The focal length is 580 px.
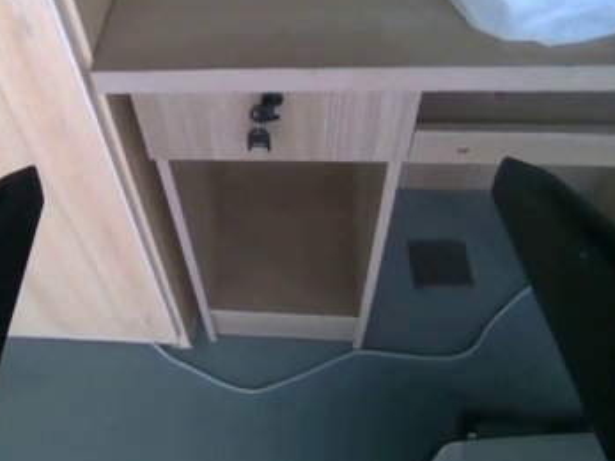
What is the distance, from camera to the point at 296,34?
0.533m

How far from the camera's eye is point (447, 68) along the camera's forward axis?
1.672 feet

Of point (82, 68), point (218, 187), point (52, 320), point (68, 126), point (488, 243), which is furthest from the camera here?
point (488, 243)

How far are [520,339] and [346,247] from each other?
329 millimetres

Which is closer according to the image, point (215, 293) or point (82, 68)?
point (82, 68)

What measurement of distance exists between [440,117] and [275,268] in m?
0.476

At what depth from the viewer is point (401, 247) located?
3.810 feet

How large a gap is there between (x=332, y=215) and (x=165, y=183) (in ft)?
1.454

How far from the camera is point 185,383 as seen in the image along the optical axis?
1008 mm

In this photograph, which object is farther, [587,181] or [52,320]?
[587,181]

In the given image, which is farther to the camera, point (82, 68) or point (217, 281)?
point (217, 281)

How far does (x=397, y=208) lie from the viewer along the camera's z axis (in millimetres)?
1208

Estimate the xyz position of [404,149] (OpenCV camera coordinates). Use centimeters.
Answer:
(9.4, -8.0, 60.8)

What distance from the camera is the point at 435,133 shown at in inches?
23.39

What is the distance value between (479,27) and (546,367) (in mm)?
704

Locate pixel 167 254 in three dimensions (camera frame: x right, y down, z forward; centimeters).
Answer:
(-19.3, 3.4, 80.3)

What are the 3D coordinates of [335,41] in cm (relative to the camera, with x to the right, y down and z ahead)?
(2.4, -16.7, 52.7)

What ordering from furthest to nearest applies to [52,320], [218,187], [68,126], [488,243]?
[488,243], [218,187], [52,320], [68,126]

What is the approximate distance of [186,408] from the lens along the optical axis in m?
0.985

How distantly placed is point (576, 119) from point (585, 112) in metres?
0.010

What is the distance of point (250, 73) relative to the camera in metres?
0.507

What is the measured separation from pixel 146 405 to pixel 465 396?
523 mm

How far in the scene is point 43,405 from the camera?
0.975 m
